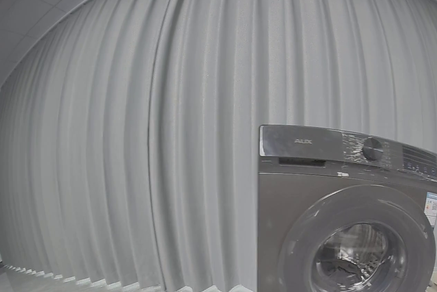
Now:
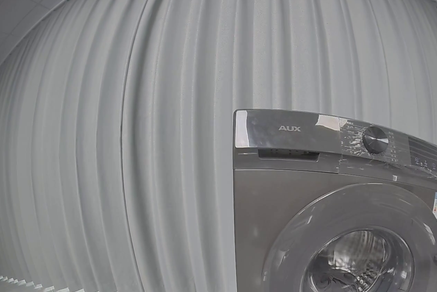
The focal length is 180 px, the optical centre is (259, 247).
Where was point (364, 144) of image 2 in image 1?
[363, 153]
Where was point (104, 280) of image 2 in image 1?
[126, 271]
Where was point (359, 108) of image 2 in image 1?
[365, 113]
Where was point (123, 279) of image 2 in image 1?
[144, 270]
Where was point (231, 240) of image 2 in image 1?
[247, 235]
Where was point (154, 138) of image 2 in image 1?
[178, 141]
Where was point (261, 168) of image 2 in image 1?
[280, 172]
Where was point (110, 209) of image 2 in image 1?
[136, 204]
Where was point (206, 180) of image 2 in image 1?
[226, 180]
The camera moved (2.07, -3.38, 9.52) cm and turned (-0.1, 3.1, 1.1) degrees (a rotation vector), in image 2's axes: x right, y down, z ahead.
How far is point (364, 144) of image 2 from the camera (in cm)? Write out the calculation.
Same point in image 1: (363, 153)
Lens distortion: too large to triangulate
Estimated depth: about 31.2 cm
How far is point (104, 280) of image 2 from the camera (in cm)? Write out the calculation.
Same point in image 1: (126, 271)
Lens distortion: too large to triangulate
Estimated depth: about 97.8 cm
